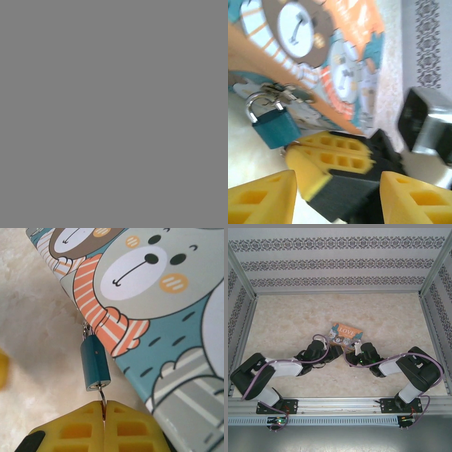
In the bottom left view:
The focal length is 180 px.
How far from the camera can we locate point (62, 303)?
0.19 metres

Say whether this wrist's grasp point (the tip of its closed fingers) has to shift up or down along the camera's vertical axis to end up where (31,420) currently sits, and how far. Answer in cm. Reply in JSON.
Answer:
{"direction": "down", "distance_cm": 3.0}

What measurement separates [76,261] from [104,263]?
16 millimetres

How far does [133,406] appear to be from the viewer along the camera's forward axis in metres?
0.12

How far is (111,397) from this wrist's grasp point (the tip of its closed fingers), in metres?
0.03

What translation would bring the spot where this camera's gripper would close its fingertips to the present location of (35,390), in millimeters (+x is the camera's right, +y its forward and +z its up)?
(-63, 64, -8)

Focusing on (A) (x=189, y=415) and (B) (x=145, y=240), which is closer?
(A) (x=189, y=415)

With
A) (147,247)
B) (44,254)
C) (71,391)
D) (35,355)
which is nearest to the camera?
(147,247)

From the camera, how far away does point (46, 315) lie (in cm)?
19.4

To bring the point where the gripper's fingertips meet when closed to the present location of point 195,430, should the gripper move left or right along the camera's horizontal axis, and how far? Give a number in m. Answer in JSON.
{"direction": "right", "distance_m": 0.021}

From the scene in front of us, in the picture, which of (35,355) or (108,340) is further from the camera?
(35,355)

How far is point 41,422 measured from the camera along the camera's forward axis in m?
0.14

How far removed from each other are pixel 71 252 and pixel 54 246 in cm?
1.6

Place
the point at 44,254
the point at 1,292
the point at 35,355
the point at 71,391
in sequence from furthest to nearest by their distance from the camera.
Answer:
1. the point at 1,292
2. the point at 35,355
3. the point at 71,391
4. the point at 44,254

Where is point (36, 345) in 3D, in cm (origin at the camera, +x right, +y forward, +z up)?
(-7.7, 18.1, -0.5)

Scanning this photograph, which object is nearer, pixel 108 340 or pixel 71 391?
pixel 108 340

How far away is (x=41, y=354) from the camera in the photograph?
0.17 meters

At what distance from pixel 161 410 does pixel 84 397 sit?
4.00 inches

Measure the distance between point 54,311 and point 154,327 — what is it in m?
0.16

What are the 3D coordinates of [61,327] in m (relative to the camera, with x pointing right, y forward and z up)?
(-0.049, 0.175, 0.011)

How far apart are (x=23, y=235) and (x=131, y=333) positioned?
37.4 centimetres

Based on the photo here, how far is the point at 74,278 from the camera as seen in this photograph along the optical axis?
7.1cm

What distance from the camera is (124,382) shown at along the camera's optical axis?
12.4 cm

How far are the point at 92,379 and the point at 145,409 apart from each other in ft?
0.15

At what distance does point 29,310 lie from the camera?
0.697 ft

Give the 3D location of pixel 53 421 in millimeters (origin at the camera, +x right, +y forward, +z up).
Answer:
(-23, 69, -32)

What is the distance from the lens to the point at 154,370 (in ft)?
0.14
